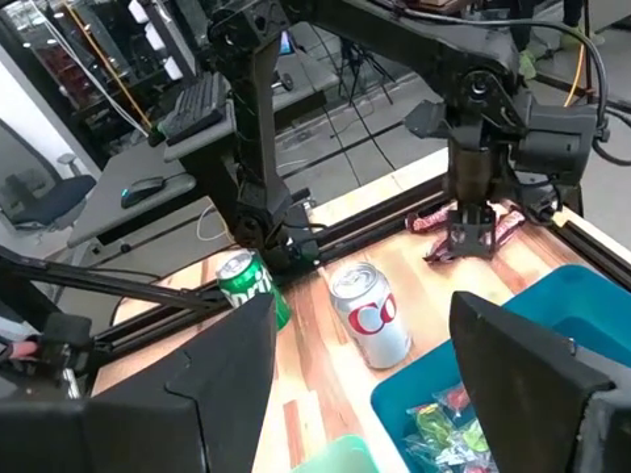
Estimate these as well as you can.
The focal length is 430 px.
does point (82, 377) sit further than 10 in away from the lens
Yes
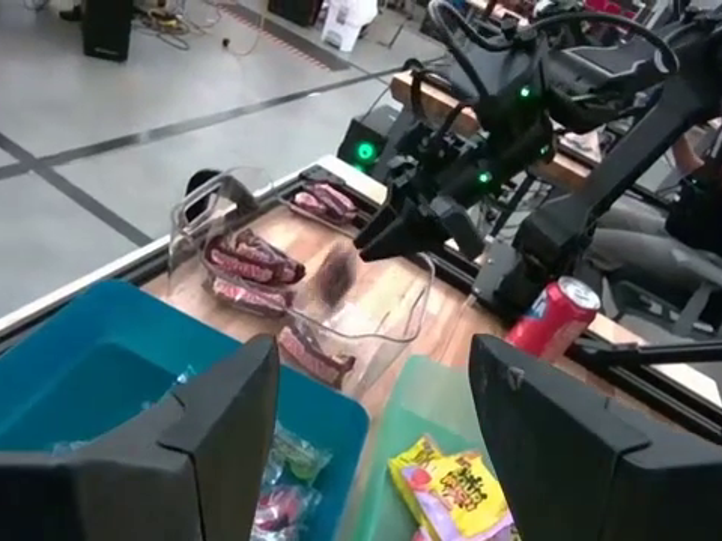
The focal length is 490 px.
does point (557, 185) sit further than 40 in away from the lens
Yes
